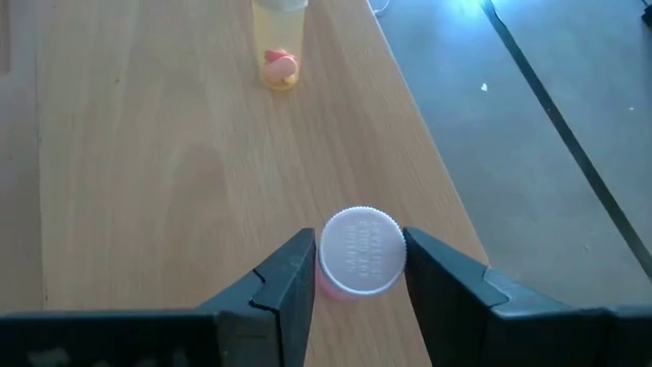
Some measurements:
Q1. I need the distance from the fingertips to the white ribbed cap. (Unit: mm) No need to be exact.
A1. Approximately 15mm.

